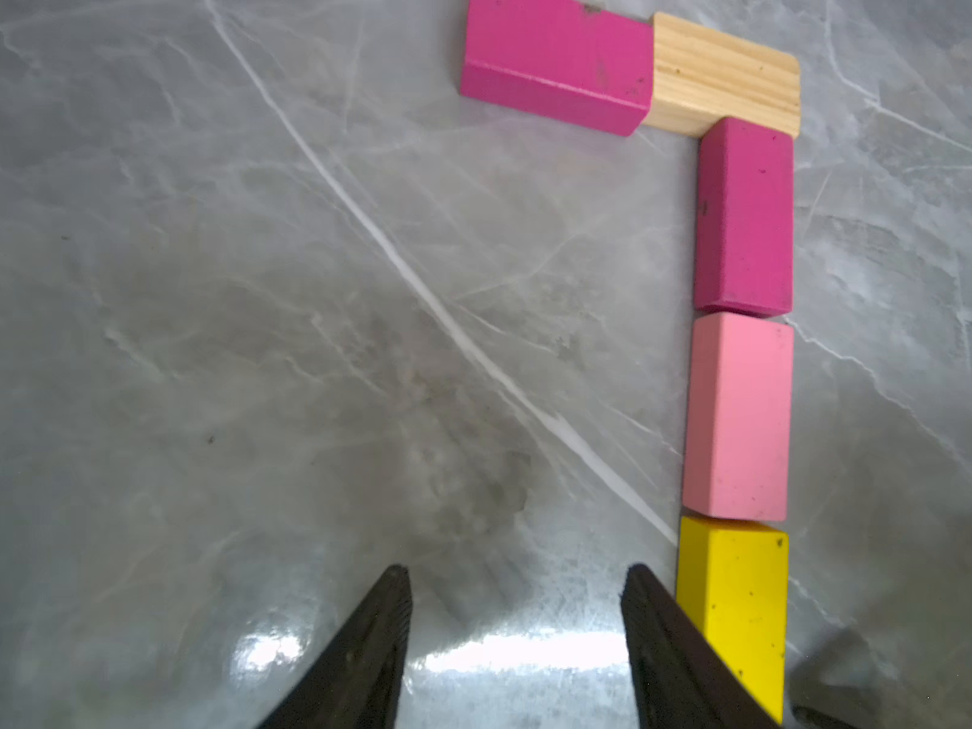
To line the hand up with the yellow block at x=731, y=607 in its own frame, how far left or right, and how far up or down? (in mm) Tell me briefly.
Move the gripper 66 mm right and 32 mm down.

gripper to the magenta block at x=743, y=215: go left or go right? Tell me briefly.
Pretty sure it's right.

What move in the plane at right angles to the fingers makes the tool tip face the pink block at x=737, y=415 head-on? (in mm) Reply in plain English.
Needs 71 mm right and 14 mm up to point at the pink block at x=737, y=415.

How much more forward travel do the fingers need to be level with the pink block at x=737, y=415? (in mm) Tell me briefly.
46 mm or so.

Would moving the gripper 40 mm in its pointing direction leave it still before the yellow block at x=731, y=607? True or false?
false

